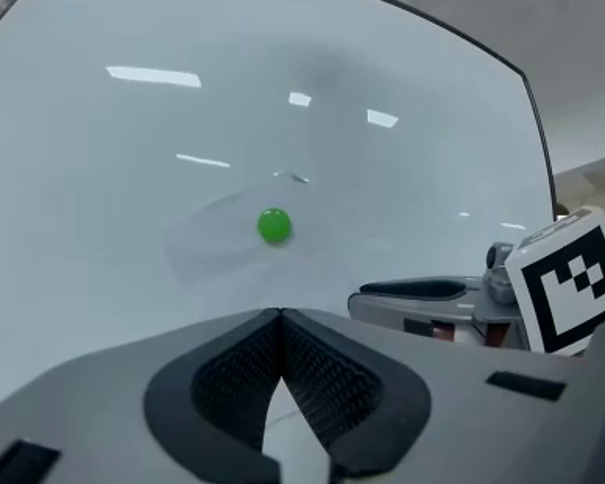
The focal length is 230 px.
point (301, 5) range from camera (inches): 9.0
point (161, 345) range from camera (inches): 2.8
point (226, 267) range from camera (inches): 8.2
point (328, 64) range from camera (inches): 9.2
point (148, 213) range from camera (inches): 7.6
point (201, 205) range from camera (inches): 8.0
